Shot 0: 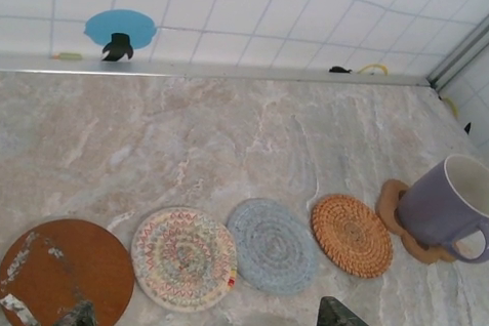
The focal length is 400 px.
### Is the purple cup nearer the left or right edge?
Right

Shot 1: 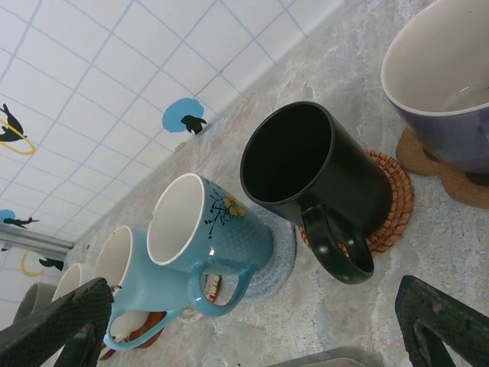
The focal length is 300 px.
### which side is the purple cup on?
Right

